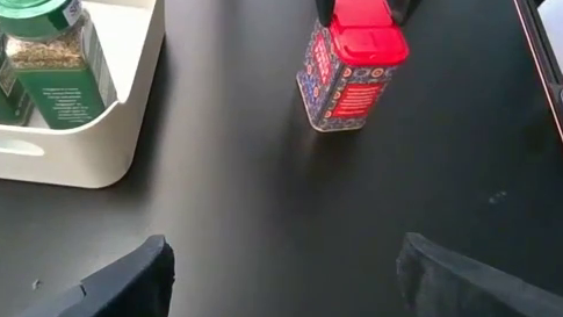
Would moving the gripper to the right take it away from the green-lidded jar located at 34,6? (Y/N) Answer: Y
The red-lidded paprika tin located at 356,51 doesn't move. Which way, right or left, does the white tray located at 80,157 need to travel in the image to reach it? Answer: right
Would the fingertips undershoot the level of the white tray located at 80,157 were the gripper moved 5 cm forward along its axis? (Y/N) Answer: Y
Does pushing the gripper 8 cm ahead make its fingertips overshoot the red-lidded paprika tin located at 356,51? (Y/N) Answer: N
